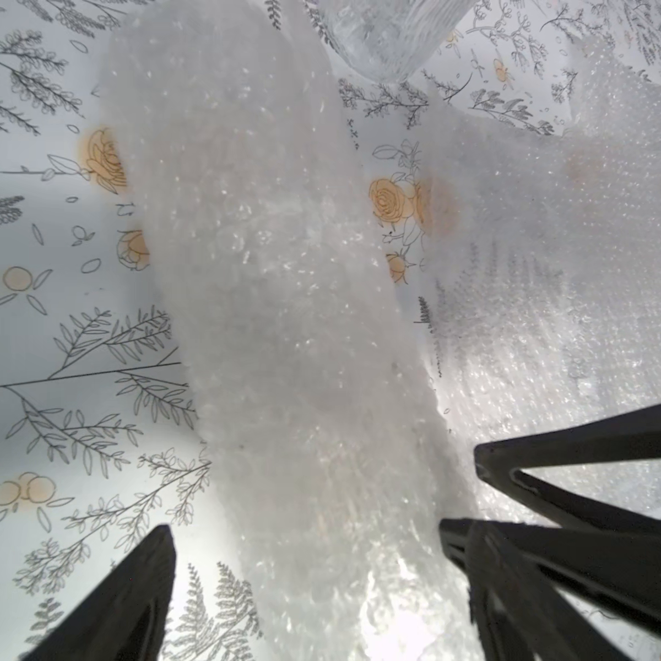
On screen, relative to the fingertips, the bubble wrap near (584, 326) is higher.
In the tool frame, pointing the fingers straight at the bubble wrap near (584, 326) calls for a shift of 21 centimeters to the right and 5 centimeters down.
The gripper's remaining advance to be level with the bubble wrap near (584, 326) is 20 centimeters.
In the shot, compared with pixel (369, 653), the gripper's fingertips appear higher.
